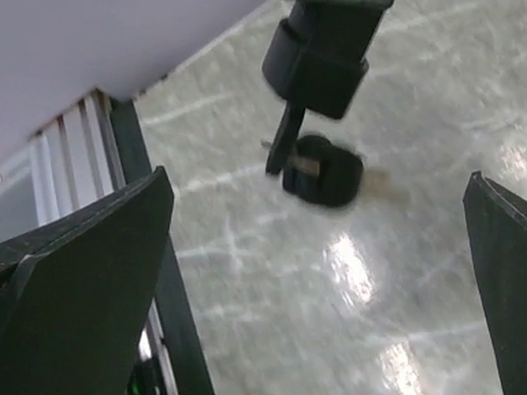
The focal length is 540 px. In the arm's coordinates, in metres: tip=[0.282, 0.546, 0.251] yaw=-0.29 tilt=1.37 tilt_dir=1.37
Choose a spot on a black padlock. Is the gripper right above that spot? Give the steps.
Black padlock: at (323, 172)
Where the gripper would land: (479, 304)
Gap right in the image ≈ -0.021 m
Gap up in the image ≈ 0.026 m
Image right, in the arm's axes = (cos(yaw), sin(yaw)) = (cos(-0.29), sin(-0.29)) = (0.958, -0.286)
Image up, in the arm's axes = (-sin(yaw), cos(yaw)) = (0.286, 0.958)
Move = gap right × image right + gap up × image up = -0.021 × (0.958, -0.286) + 0.026 × (0.286, 0.958) = (-0.013, 0.031) m
New position = tip + move = (0.282, 0.546) + (-0.013, 0.031) = (0.269, 0.577) m
Distance to move = √((-0.013)² + 0.031²) = 0.034 m
Lined up (within 0.02 m)? 0.034 ≥ 0.02, so no
